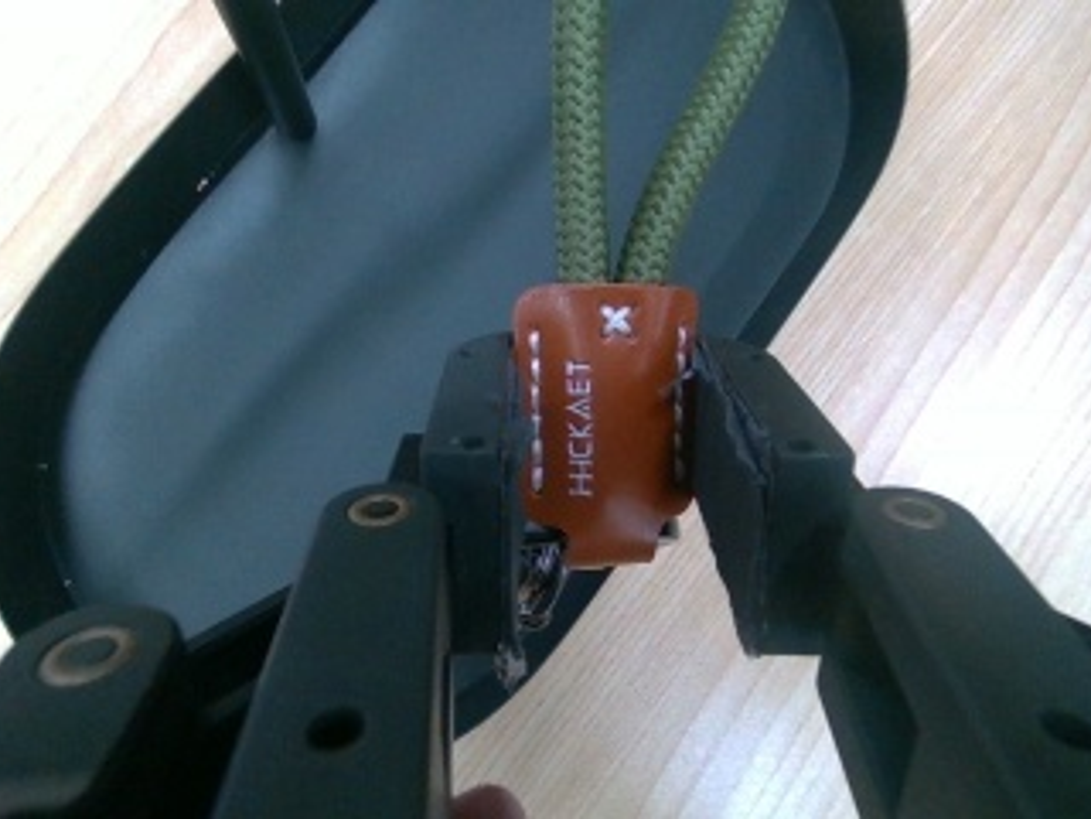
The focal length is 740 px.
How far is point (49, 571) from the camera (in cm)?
19.2
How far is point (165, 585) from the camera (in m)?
0.201
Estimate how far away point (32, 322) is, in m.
0.173
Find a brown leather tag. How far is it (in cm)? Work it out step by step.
Position in the image: (601, 332)
Edges: (606, 284), (606, 564)
Size in pixels = 564 − 284 = 280 px
Actual size ≈ 3.8 cm
Depth = focal length × actual size ÷ size in pixels = 740 × 3.8 ÷ 280 = 10.0 cm
